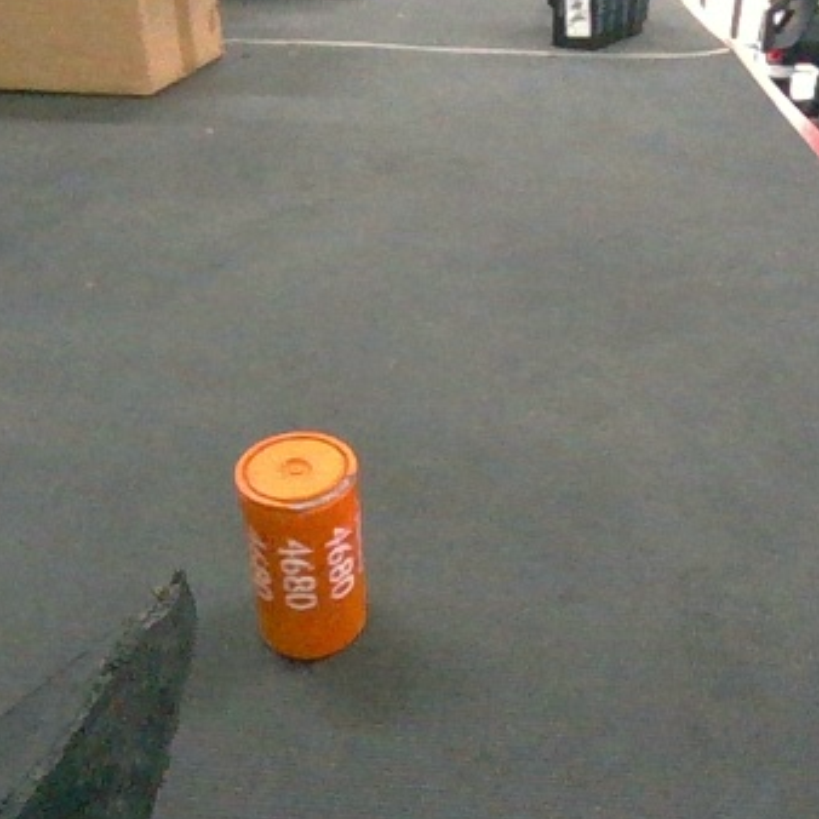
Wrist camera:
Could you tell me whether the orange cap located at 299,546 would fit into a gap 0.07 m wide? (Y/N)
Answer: Y
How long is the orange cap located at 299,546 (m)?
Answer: around 0.092 m
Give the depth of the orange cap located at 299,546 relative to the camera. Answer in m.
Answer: around 0.357 m
